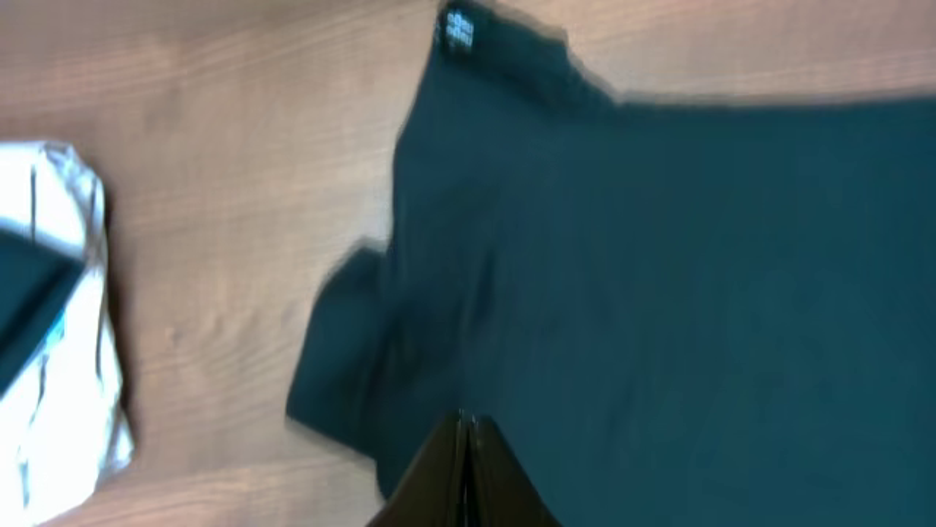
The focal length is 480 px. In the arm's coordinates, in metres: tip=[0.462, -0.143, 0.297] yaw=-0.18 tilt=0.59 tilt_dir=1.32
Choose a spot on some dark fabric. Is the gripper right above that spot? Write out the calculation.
Dark fabric: at (40, 273)
Spot straight below the gripper: (450, 354)
Error right in the picture: about -0.261 m
Error up in the picture: about 0.054 m
Picture right, in the arm's axes = (cos(yaw), sin(yaw)) = (cos(-0.18), sin(-0.18)) = (0.984, -0.179)
Picture up, in the arm's axes = (-sin(yaw), cos(yaw)) = (0.179, 0.984)
Move = error right * picture right + error up * picture up = -0.261 * (0.984, -0.179) + 0.054 * (0.179, 0.984) = (-0.247, 0.100) m
Goal = tip + move = (0.462, -0.143) + (-0.247, 0.100) = (0.215, -0.043) m
Length of the move = sqrt((-0.247)^2 + 0.100^2) = 0.266 m
Lined up (within 0.02 m)? 0.266 >= 0.02, so no
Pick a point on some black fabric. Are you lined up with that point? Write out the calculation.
Black fabric: at (645, 290)
Spot straight below the gripper: (450, 354)
Error right in the picture: about 0.162 m
Error up in the picture: about 0.053 m
Picture right, in the arm's axes = (cos(yaw), sin(yaw)) = (cos(-0.18), sin(-0.18)) = (0.984, -0.179)
Picture up, in the arm's axes = (-sin(yaw), cos(yaw)) = (0.179, 0.984)
Move = error right * picture right + error up * picture up = 0.162 * (0.984, -0.179) + 0.053 * (0.179, 0.984) = (0.169, 0.023) m
Goal = tip + move = (0.462, -0.143) + (0.169, 0.023) = (0.631, -0.120) m
Length of the move = sqrt(0.169^2 + 0.023^2) = 0.171 m
Lined up (within 0.02 m)? 0.171 >= 0.02, so no
